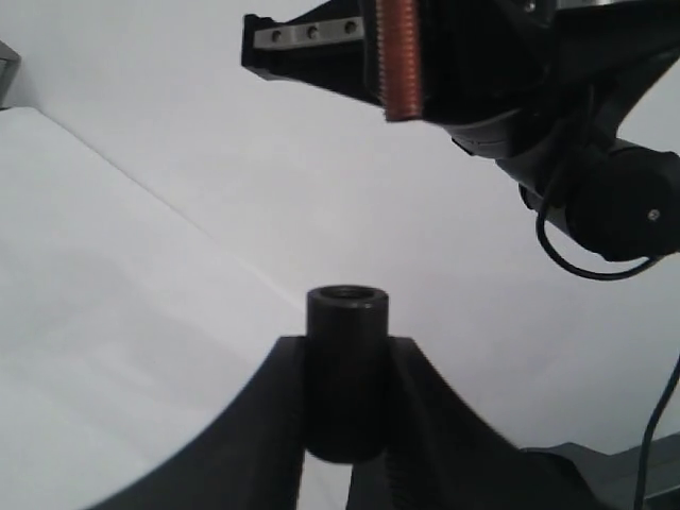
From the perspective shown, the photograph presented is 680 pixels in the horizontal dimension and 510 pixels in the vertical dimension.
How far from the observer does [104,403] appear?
40.3 cm

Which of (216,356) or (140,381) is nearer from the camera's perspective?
(140,381)

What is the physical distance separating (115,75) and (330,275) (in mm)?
396

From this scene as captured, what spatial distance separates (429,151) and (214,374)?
14.22 inches

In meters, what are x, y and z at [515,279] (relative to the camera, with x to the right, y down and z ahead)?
(0.220, 0.060, 0.662)

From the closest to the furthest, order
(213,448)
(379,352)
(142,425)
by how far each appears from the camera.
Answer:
1. (213,448)
2. (379,352)
3. (142,425)

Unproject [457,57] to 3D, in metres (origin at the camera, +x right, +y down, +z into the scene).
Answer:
(0.039, -0.058, 0.176)

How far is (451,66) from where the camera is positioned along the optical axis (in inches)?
7.05

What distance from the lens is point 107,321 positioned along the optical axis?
0.48 m

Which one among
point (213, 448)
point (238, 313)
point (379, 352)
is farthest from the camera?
point (238, 313)

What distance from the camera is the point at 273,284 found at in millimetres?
724

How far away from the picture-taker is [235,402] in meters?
0.09

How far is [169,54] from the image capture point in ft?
2.27

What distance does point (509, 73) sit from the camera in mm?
175

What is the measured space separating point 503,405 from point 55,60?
770mm

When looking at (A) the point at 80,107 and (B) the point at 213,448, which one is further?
(A) the point at 80,107

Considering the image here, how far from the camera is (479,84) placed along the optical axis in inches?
7.04

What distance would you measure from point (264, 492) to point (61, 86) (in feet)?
2.64

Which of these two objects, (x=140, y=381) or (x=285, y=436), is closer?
(x=285, y=436)

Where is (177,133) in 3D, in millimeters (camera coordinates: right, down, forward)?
(-219, -133, 708)

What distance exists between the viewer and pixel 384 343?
0.11m

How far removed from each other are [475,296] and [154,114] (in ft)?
1.61

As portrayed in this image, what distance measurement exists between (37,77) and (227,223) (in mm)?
338
